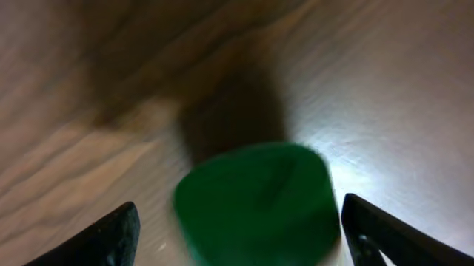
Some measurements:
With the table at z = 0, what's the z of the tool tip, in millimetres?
45

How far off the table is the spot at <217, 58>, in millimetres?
0

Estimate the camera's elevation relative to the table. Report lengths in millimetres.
123

